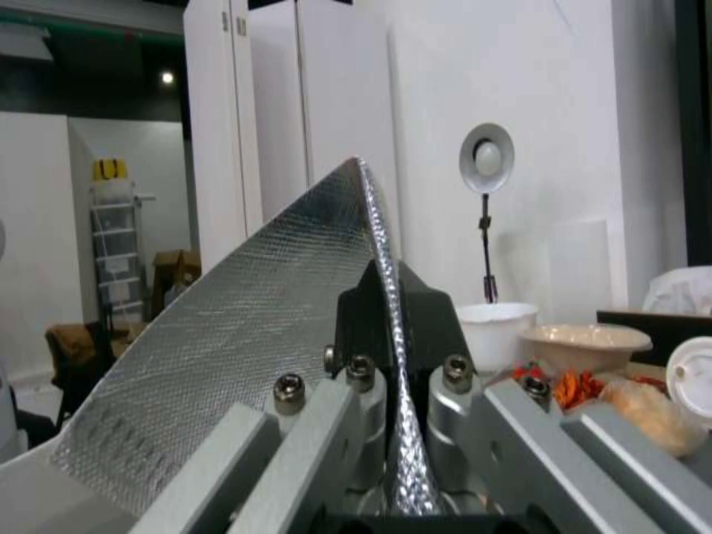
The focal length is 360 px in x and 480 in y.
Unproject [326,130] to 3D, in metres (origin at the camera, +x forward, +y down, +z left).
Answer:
(1.423, -0.411, 0.123)

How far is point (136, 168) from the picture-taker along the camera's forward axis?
480.5 centimetres

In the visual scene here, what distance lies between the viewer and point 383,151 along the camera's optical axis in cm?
156.5

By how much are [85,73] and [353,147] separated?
489.9cm

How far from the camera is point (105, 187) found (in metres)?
3.28

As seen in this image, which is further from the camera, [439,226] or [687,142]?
[439,226]

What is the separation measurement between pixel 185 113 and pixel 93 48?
3.818 ft

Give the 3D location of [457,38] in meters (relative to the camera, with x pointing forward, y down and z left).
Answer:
(1.244, -0.600, -0.344)

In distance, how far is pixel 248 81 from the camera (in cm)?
117.4

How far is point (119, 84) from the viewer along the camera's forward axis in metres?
4.80

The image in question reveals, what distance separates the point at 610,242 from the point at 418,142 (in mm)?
798

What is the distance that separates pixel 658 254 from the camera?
86.8 cm

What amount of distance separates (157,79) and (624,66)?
5.71 metres

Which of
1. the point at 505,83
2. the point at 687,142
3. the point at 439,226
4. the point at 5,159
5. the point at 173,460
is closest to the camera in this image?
the point at 173,460

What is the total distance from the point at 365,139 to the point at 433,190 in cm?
33.6

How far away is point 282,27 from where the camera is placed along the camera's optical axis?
1374mm

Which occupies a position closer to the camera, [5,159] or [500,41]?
[500,41]

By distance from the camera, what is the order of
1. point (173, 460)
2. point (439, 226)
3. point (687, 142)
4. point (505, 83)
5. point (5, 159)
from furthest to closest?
point (5, 159)
point (439, 226)
point (505, 83)
point (687, 142)
point (173, 460)

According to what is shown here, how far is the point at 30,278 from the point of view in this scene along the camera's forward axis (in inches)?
103.80

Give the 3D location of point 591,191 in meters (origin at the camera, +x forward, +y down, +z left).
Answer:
(0.883, -0.144, -0.576)

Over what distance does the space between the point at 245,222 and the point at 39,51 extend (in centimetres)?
488.9

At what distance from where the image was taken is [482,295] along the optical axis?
4.039ft

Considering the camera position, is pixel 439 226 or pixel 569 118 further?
pixel 439 226
